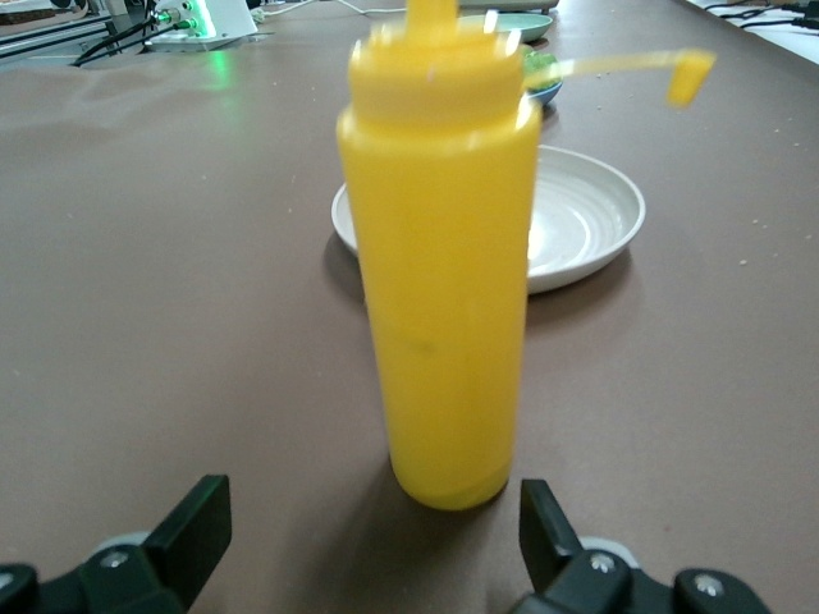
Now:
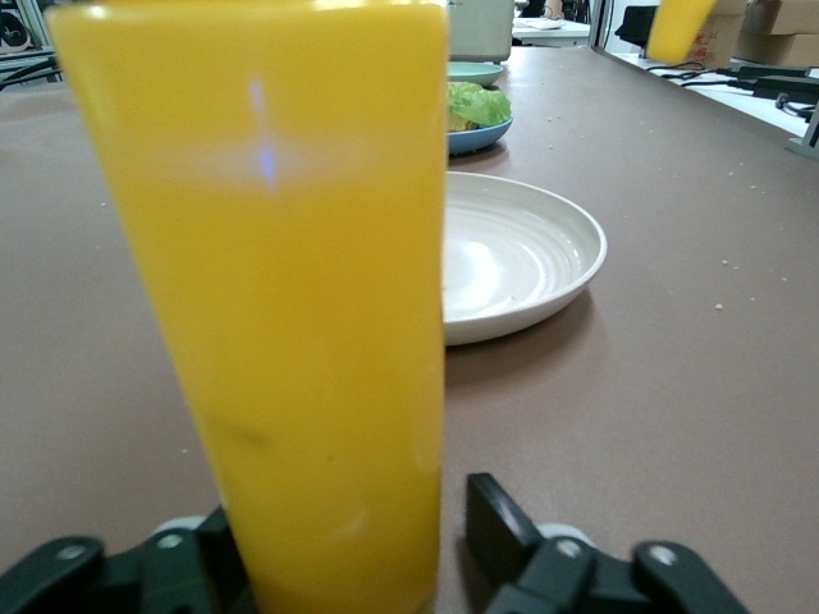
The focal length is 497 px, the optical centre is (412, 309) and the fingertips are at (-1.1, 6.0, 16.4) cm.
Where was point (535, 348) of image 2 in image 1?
[580, 299]
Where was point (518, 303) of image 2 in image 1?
[567, 262]
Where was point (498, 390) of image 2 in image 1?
[550, 332]
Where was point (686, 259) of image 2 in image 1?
[719, 219]
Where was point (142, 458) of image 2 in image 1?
[290, 378]
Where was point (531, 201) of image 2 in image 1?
[580, 169]
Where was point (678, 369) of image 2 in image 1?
[701, 315]
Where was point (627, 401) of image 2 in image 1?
[655, 339]
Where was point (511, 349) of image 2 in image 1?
[560, 300]
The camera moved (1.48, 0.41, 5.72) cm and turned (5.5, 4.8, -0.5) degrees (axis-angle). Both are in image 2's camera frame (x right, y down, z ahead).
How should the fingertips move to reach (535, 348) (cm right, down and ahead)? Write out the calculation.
Match in image 1: (580, 299)
Lens distortion: small
Corrected for the turn = (580, 299) rotated by (-5.5, -4.8, 0.5) degrees = (535, 348)
Parallax in x = 535 - 535 = 0 px, too small to triangulate
Depth by eye ≈ 22.2 cm
Right of the camera = (x - centre x) * depth / focal length = (535 - 412) * 22.2 / 497 = 5.5 cm
Down from the camera = (y - centre y) * depth / focal length = (348 - 309) * 22.2 / 497 = 1.7 cm
Offset = (right, down, depth) - fingertips = (5.5, 1.7, 22.2) - (-1.1, 6.0, 16.4) = (6.6, -4.3, 5.8) cm
Between the fingers? no
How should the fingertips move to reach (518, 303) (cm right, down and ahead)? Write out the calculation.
Match in image 1: (567, 262)
Lens distortion: small
Corrected for the turn = (567, 262) rotated by (-5.5, -4.8, 0.5) degrees = (522, 312)
Parallax in y = 312 - 303 = 9 px, too small to triangulate
Depth by eye ≈ 24.2 cm
Right of the camera = (x - centre x) * depth / focal length = (518 - 412) * 24.2 / 497 = 5.2 cm
Down from the camera = (y - centre y) * depth / focal length = (303 - 309) * 24.2 / 497 = -0.3 cm
Offset = (right, down, depth) - fingertips = (5.2, -0.3, 24.2) - (-1.1, 6.0, 16.4) = (6.3, -6.3, 7.8) cm
Between the fingers? no
